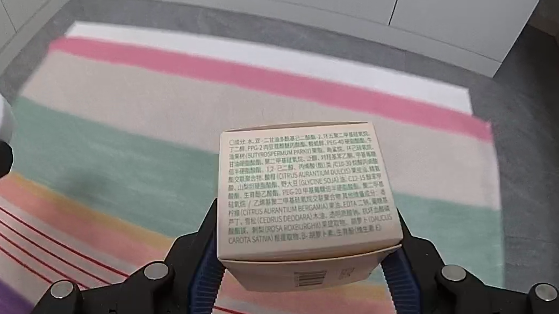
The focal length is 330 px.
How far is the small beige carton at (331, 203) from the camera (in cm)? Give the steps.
True span: about 5.0 cm
Opposite edges: (217, 213), (394, 199)
Apparent span = sqrt((394 - 217)^2 + (213 - 199)^2) = 178 px
Depth = focal length * true span / apparent span = 330 * 5.0 / 178 = 9.3 cm
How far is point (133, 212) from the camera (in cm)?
24.8
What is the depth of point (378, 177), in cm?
9.5
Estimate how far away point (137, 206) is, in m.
0.25
